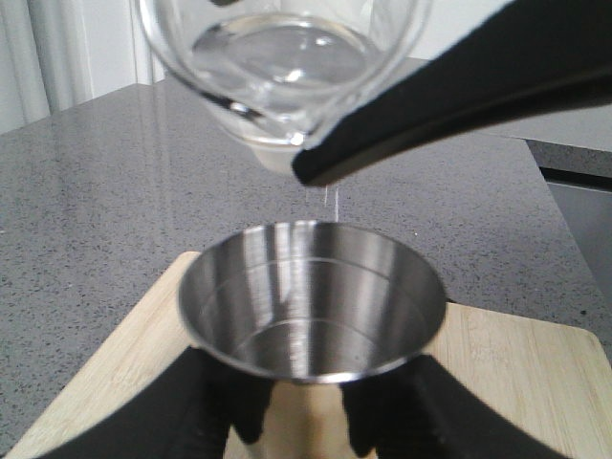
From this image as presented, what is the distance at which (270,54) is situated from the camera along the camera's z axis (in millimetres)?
101

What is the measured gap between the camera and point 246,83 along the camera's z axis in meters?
0.088

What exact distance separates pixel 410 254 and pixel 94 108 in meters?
0.677

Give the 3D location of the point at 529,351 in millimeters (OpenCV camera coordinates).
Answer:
(130, 82, 278)

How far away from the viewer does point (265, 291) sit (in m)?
0.109

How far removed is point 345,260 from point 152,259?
286 mm

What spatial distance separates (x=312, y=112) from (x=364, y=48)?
1.97 inches

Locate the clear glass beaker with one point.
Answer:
(287, 58)

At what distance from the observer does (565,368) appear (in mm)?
267

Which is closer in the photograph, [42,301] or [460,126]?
[460,126]

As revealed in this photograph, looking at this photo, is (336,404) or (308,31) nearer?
(336,404)

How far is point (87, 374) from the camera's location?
0.237 meters

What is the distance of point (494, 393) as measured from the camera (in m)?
0.248

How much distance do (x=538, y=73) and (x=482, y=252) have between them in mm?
361

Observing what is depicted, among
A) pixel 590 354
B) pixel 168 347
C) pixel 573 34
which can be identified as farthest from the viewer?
pixel 590 354

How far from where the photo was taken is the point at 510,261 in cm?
40.0

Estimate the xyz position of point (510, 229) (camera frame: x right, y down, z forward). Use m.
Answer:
(0.193, 0.018, 0.450)

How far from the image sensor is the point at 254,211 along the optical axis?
1.450 ft
